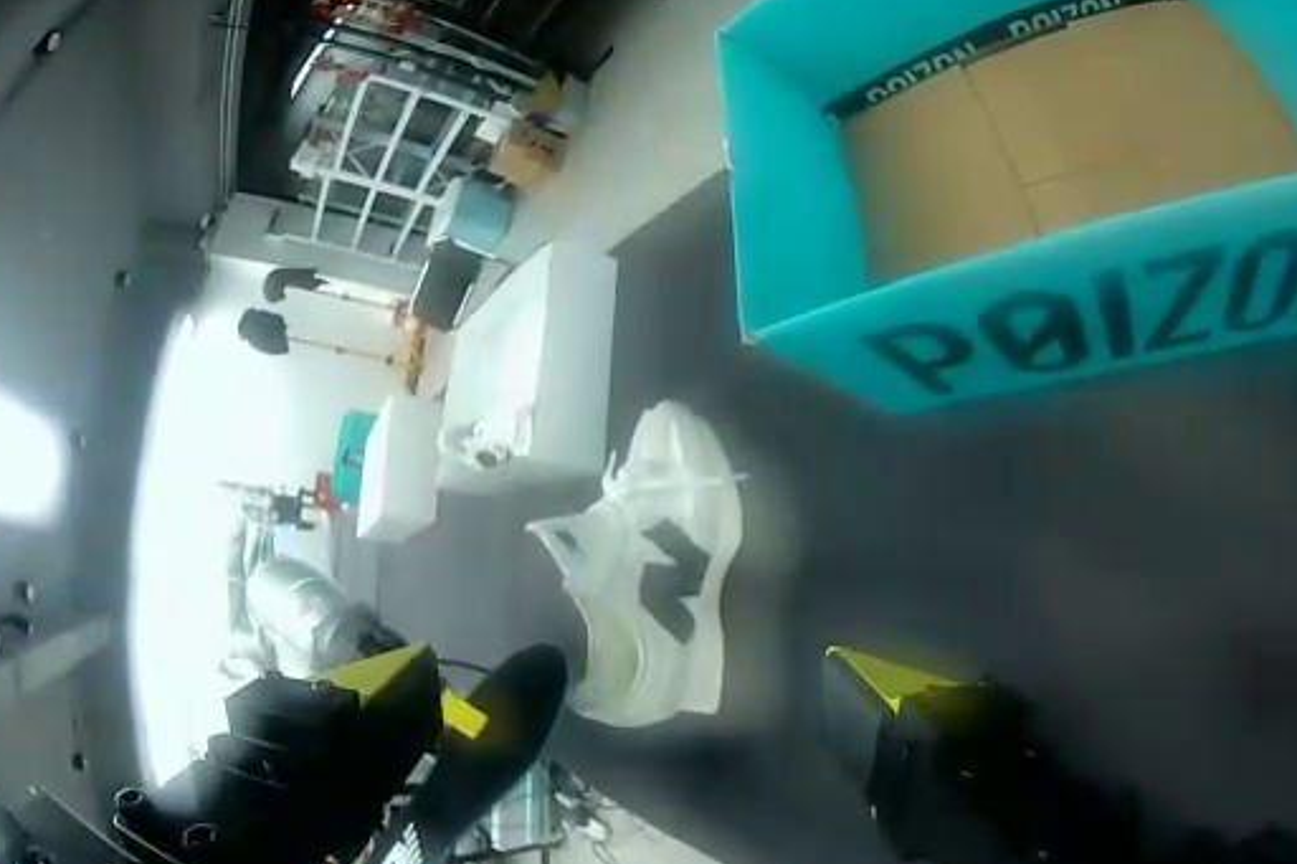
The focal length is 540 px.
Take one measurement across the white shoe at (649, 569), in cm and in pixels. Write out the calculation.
True span ~ 21.8 cm
Edge pixels: (623, 461), (683, 708)
Span in the image = sqrt((683 - 623)**2 + (708 - 461)**2) = 254 px
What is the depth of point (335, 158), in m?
3.078
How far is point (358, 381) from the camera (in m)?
4.217
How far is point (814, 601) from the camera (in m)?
0.374
